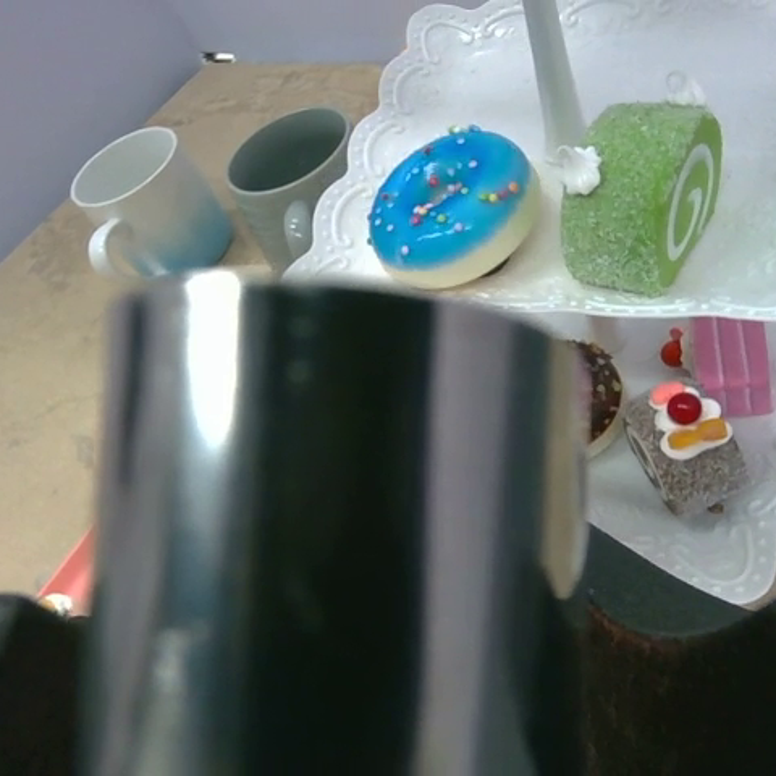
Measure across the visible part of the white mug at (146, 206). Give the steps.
Actual span: about 8.6 cm
Edge pixels: (94, 223), (209, 187)
Span in the image = sqrt((209 - 94)^2 + (223 - 187)^2) = 121 px
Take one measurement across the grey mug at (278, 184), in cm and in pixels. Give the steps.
Actual span: about 9.9 cm
Edge pixels: (254, 237), (315, 107)
Span in the image = sqrt((315 - 254)^2 + (237 - 107)^2) = 144 px
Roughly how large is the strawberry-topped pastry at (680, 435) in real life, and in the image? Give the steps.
Actual span: about 5.9 cm
Edge pixels: (654, 389), (720, 505)
Span in the image = sqrt((720 - 654)^2 + (505 - 389)^2) = 133 px
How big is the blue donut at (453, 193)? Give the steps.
Actual span: about 6.5 cm
Edge pixels: (377, 251), (516, 147)
Span in the image = sqrt((516 - 377)^2 + (251 - 147)^2) = 174 px
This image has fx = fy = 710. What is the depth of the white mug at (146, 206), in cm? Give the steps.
Distance = focal length * actual span / span in the image = 710 * 8.6 / 121 = 50.5 cm
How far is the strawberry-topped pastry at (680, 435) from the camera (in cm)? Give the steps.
Distance = focal length * actual span / span in the image = 710 * 5.9 / 133 = 31.5 cm
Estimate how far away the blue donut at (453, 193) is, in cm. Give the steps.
Distance = focal length * actual span / span in the image = 710 * 6.5 / 174 = 26.5 cm
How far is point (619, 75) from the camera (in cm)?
29.5
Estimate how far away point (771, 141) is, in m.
0.250
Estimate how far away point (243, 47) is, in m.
0.789
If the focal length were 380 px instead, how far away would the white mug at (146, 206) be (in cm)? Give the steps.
Distance = focal length * actual span / span in the image = 380 * 8.6 / 121 = 27.0 cm
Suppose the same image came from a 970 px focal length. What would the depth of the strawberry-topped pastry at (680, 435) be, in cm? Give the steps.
Distance = focal length * actual span / span in the image = 970 * 5.9 / 133 = 43.0 cm
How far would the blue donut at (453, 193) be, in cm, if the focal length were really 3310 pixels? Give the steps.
Distance = focal length * actual span / span in the image = 3310 * 6.5 / 174 = 123.6 cm
